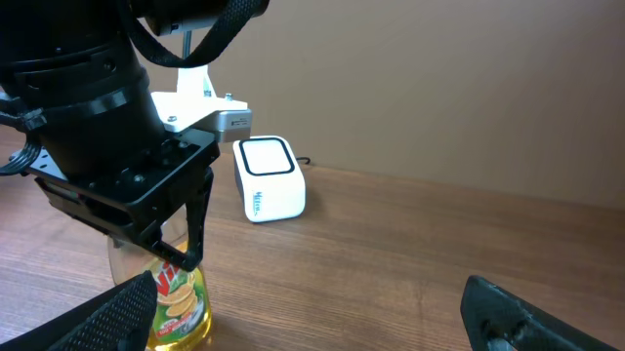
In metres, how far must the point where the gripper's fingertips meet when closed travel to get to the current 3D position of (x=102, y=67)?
0.124

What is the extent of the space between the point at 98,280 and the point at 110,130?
26.5 cm

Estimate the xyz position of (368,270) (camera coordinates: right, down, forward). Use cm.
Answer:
(7.1, 11.5, 38.0)

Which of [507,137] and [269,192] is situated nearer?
[269,192]

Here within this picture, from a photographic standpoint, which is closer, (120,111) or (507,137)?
(120,111)

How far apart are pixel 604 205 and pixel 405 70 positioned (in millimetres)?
443

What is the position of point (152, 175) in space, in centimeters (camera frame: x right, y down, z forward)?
(-7.7, 0.1, 15.6)

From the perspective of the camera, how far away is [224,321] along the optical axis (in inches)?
11.79

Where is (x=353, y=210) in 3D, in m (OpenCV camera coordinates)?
(0.069, 0.056, 0.501)

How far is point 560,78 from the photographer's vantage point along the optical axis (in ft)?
1.650

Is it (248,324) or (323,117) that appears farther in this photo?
(323,117)

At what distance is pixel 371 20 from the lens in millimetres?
519

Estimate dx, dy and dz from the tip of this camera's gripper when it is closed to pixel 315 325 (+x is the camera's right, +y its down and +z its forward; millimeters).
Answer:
(7, 110, 209)

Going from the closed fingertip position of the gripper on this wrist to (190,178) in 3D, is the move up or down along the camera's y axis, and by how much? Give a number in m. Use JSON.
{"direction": "up", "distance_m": 0.033}

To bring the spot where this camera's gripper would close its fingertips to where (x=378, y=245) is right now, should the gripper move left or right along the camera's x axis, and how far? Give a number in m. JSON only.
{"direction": "right", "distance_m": 0.093}

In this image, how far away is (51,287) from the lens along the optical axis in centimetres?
31.9

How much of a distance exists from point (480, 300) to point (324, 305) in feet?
0.863

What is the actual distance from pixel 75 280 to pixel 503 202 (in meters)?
0.640

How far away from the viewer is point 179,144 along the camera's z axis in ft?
0.572

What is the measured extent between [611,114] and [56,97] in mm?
711

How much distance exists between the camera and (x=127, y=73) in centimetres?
14.3

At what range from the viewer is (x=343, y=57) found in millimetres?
552

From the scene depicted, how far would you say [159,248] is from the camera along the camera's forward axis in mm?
185

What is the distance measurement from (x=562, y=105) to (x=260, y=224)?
526 millimetres

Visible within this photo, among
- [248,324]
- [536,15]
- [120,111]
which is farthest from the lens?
[536,15]

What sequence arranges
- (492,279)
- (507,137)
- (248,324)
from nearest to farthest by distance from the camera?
(248,324) → (492,279) → (507,137)

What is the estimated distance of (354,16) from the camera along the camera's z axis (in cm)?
52.2
